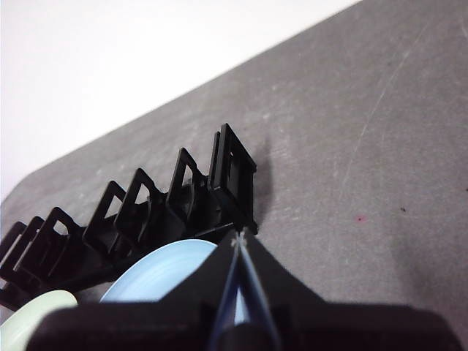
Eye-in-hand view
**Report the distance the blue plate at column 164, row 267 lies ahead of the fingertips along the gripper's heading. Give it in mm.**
~199 mm

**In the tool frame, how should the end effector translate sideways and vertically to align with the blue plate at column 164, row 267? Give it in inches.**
left by 3.4 in, then down by 6.5 in

